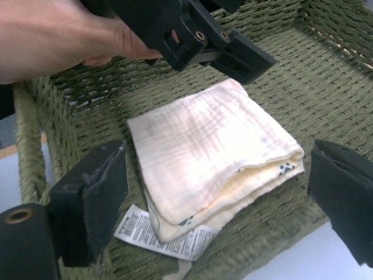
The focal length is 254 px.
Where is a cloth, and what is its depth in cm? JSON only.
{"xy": [212, 145], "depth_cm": 24.2}
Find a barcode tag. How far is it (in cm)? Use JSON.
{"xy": [183, 242], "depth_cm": 20.7}
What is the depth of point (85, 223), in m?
0.065
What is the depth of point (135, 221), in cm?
22.1
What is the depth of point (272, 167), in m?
0.215
